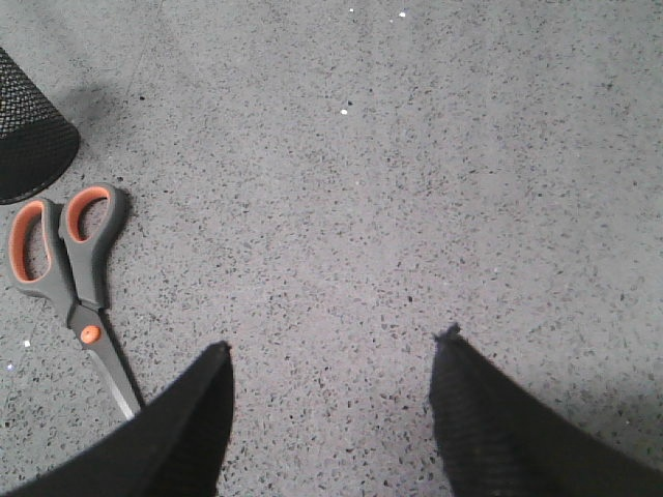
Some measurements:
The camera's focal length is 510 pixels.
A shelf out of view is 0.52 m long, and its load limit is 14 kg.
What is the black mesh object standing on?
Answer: It is on a grey speckled surface.
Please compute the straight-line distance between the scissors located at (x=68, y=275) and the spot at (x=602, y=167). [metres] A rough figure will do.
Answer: roughly 0.30 meters
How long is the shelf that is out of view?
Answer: 0.52 m
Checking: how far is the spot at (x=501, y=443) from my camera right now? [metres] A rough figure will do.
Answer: roughly 0.07 meters
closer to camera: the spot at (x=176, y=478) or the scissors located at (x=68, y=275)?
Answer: the spot at (x=176, y=478)
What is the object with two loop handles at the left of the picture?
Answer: A pair of scissors
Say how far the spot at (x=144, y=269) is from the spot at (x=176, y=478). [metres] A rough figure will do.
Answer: roughly 0.24 meters
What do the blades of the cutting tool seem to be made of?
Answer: Metal
